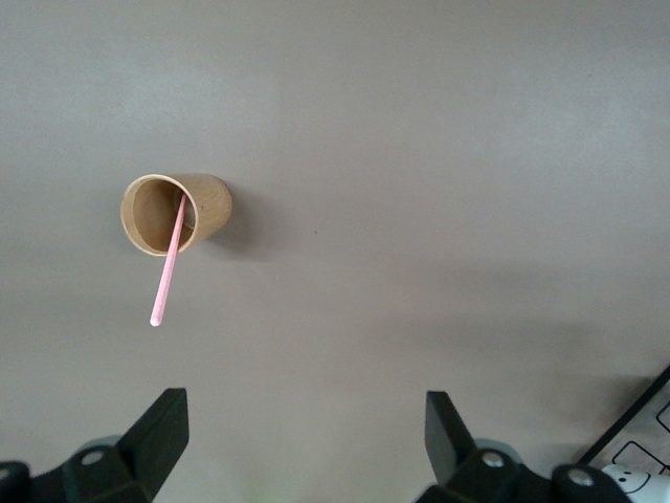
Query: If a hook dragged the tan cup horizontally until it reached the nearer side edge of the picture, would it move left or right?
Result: Left
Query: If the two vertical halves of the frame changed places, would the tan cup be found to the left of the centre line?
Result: No
